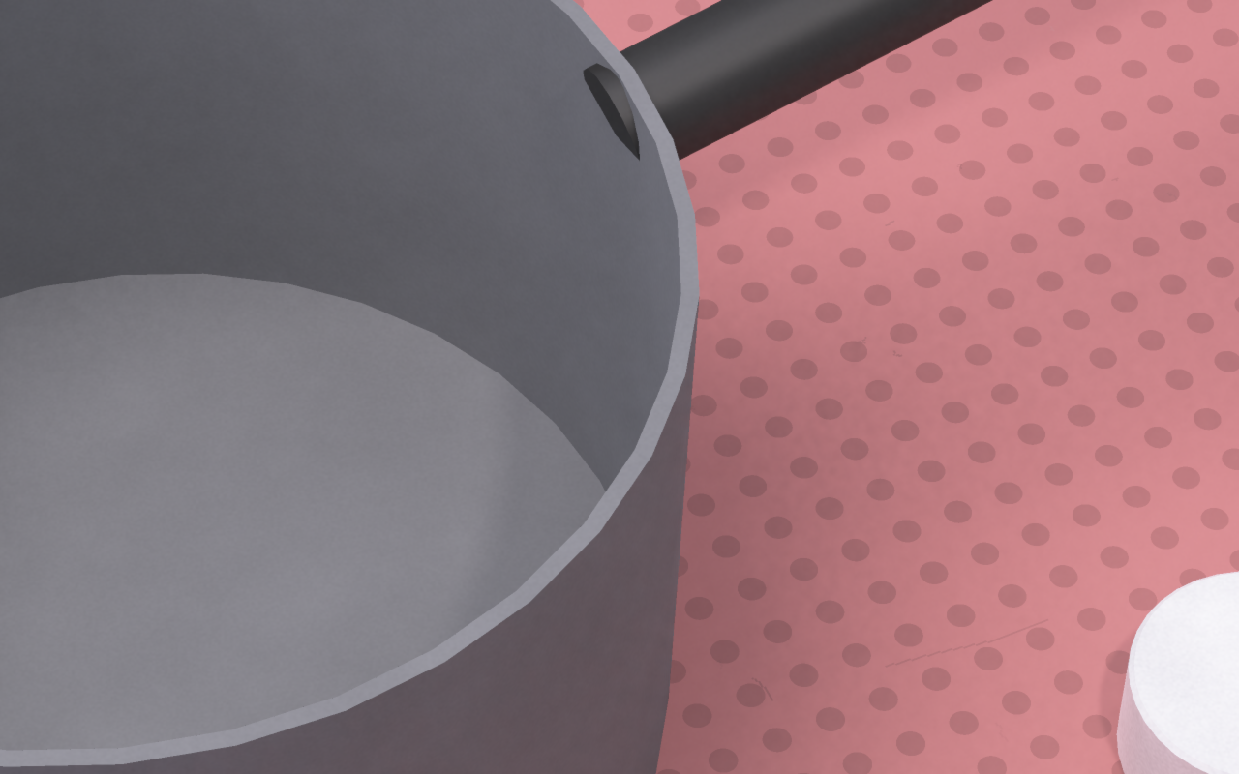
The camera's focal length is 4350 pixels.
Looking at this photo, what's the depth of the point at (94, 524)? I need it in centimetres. 82.3 centimeters.
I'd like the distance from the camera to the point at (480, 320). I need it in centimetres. 84.0 centimeters.
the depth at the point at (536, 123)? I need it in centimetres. 78.4 centimeters.
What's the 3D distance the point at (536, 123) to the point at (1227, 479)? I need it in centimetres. 15.7 centimeters.
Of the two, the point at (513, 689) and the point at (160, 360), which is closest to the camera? The point at (513, 689).
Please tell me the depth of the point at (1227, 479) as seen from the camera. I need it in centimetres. 83.8 centimeters.
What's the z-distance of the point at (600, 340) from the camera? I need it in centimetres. 80.2 centimeters.
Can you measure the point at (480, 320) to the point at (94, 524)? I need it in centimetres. 8.4 centimeters.
